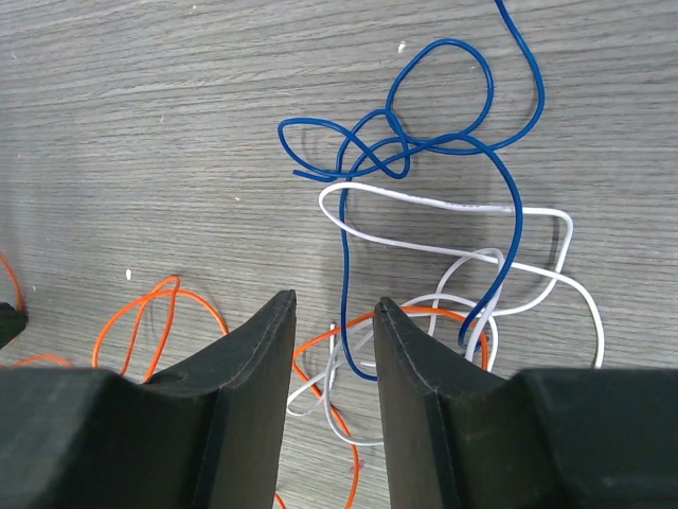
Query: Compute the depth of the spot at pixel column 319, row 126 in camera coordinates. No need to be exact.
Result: About 16 centimeters from the camera.
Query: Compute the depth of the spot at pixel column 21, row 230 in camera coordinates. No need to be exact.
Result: About 24 centimeters from the camera.
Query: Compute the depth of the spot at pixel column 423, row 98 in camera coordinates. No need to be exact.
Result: About 15 centimeters from the camera.
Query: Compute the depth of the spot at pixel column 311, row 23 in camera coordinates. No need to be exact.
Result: About 16 centimeters from the camera.
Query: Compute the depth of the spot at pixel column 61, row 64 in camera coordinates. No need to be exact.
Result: About 21 centimeters from the camera.
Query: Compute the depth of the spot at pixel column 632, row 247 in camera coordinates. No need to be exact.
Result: About 13 centimeters from the camera.
